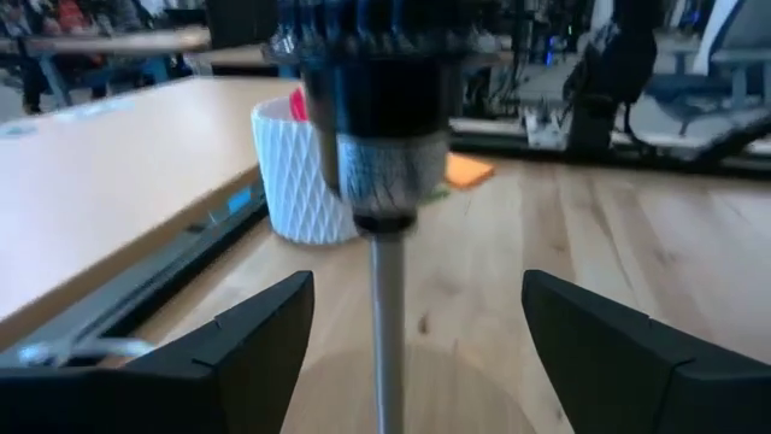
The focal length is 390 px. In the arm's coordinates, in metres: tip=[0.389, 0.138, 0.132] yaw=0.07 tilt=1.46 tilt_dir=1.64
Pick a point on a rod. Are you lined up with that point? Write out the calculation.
Rod: at (386, 315)
Where the gripper would land if it went straight down: (424, 288)
Gap right in the picture: about -0.011 m
Gap up in the picture: about 0.011 m (measured in the arm's xy plane; from this camera angle, the point appears below the landing spot)
Picture right, in the arm's axes = (cos(yaw), sin(yaw)) = (cos(0.07), sin(0.07)) = (0.998, 0.070)
Picture up, in the arm's axes = (-sin(yaw), cos(yaw)) = (-0.070, 0.998)
Move = gap right * picture right + gap up * picture up = -0.011 * (0.998, 0.070) + 0.011 * (-0.070, 0.998) = (-0.012, 0.010) m
Target = tip + move = (0.389, 0.138) + (-0.012, 0.010) = (0.377, 0.148) m
Length of the move = sqrt((-0.012)^2 + 0.010^2) = 0.016 m
Lined up (within 0.02 m)? 0.016 < 0.02, so yes
